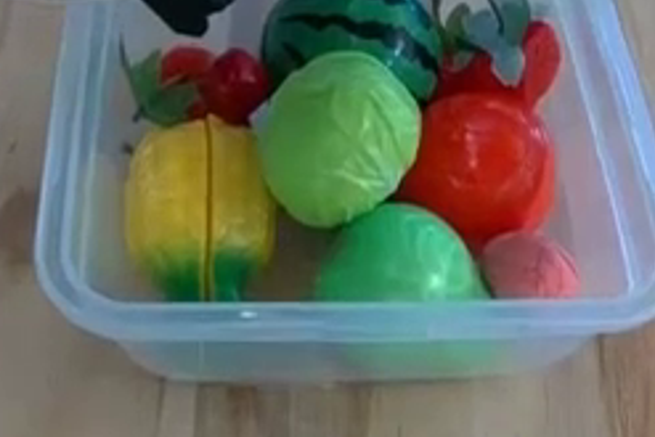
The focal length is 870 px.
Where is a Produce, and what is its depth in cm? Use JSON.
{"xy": [338, 131], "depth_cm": 24.4}
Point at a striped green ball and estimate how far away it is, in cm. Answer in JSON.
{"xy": [351, 11], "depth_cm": 27.7}
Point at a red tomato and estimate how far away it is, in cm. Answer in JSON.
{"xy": [481, 176], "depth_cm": 27.1}
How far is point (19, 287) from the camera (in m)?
0.288
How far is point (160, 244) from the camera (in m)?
0.257
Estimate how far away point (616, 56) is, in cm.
27.1
